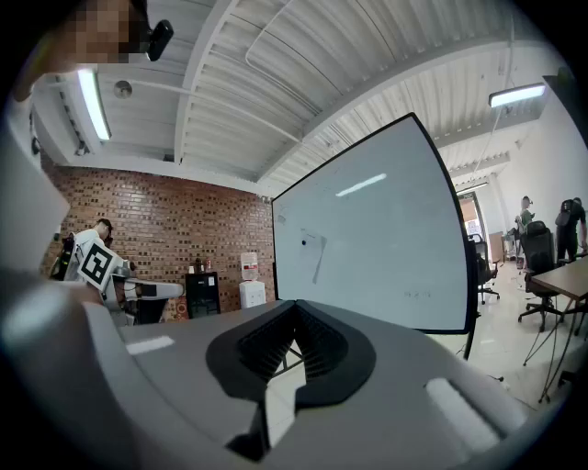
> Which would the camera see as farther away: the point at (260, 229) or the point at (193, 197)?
the point at (260, 229)
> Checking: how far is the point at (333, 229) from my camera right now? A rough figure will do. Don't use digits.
sixty-eight centimetres
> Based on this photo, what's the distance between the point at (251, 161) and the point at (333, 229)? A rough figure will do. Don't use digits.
two hundred five centimetres
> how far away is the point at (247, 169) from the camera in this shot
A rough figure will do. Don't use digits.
two hundred twenty-eight centimetres
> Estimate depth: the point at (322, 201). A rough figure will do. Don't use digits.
seventy-four centimetres
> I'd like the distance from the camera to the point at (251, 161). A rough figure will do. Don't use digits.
two hundred eight centimetres
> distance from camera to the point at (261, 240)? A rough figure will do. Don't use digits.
two hundred forty-two centimetres
